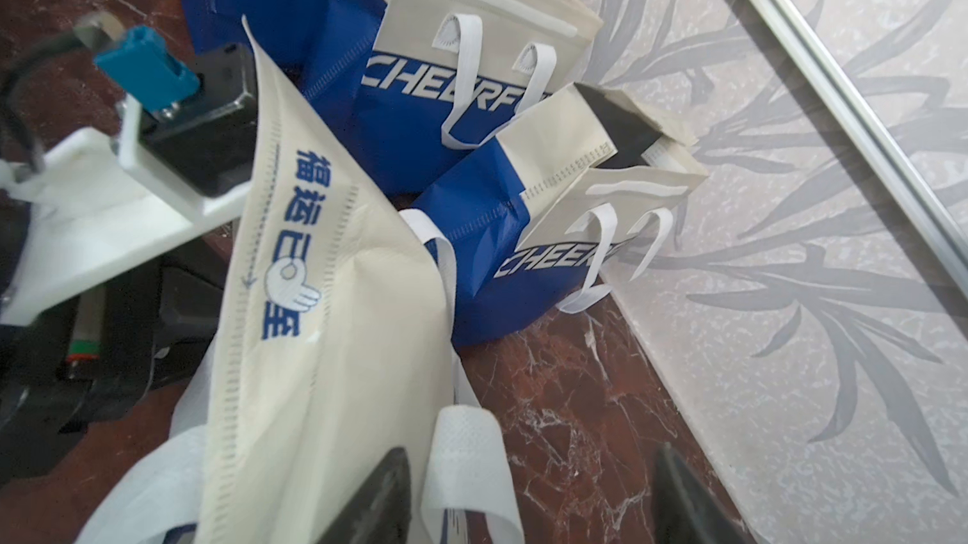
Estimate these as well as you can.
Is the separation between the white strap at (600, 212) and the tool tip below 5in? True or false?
False
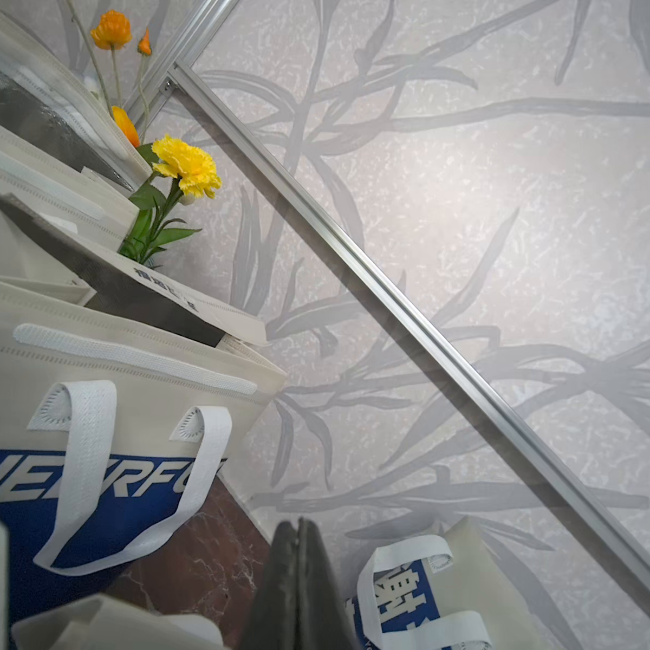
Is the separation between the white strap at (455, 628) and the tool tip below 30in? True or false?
True
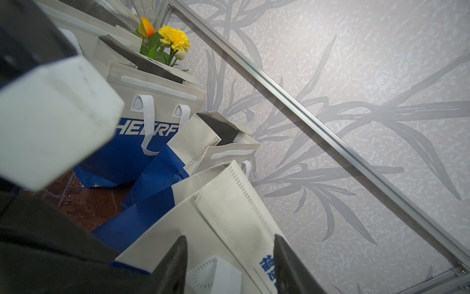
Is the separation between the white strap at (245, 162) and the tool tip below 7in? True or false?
False
